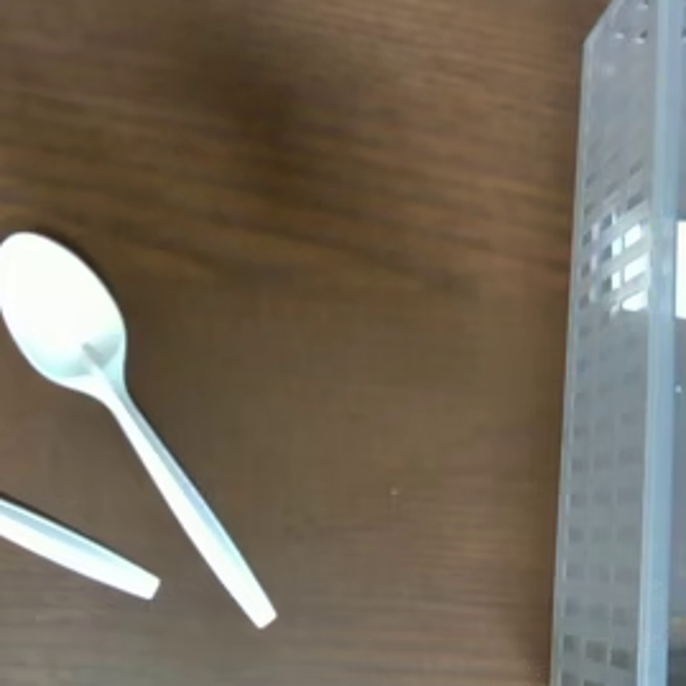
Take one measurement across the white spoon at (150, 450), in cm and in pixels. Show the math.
Physical span ≈ 17.3 cm
Endpoints: (8, 237), (266, 623)
Span in pixels = √((266 − 8)² + (623 − 237)²) = 464 px
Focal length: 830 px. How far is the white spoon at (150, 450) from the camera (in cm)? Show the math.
Distance from the camera = focal length × physical span / span in pixels = 830 × 17.3 / 464 = 30.9 cm
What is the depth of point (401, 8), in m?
0.366
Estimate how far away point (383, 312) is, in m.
0.339
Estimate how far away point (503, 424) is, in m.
0.341
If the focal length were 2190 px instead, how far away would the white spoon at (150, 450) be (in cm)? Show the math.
Distance from the camera = focal length × physical span / span in pixels = 2190 × 17.3 / 464 = 81.7 cm
